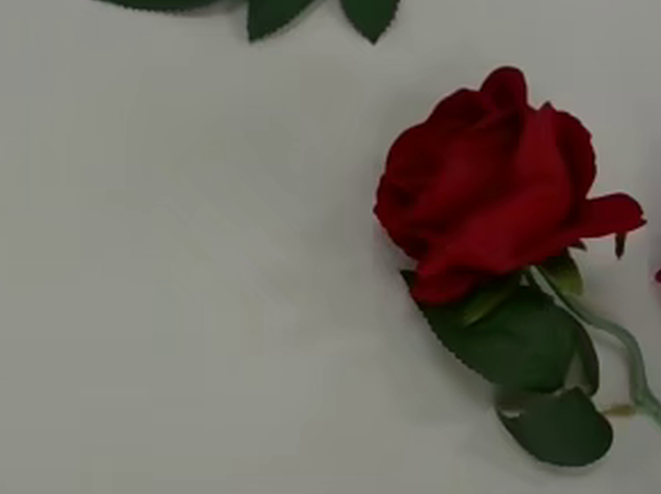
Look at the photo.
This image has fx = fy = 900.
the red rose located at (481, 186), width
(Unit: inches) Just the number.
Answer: 3.2
